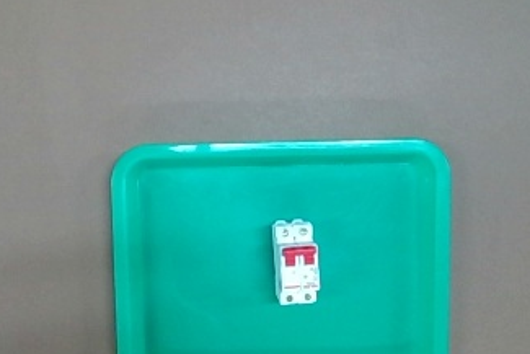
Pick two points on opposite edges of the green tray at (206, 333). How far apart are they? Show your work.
Actual size: about 33.5 cm
Opposite edges: (115, 276), (449, 269)
Size in the image = sqrt((449 - 115)^2 + (276 - 269)^2) = 334 px
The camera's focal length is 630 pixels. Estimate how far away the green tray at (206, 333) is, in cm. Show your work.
Depth = focal length * actual size / size in the image = 630 * 33.5 / 334 = 63.2 cm
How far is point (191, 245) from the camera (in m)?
0.650
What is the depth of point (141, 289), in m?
0.646
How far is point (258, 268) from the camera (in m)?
0.652
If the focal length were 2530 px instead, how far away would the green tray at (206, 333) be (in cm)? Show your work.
Depth = focal length * actual size / size in the image = 2530 * 33.5 / 334 = 253.8 cm
